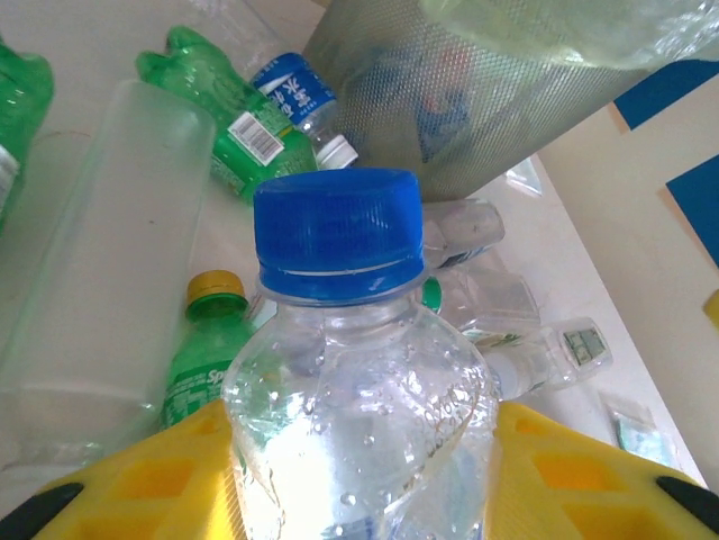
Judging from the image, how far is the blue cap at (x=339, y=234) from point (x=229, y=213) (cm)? I'd say 24.5 centimeters.
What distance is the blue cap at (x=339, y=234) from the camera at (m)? 0.066 meters, roughly.
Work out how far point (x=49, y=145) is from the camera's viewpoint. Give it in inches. 9.5 inches, roughly.
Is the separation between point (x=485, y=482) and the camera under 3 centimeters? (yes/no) No.
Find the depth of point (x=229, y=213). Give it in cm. 29.4 centimeters from the camera.
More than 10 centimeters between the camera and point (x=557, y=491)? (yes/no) No.
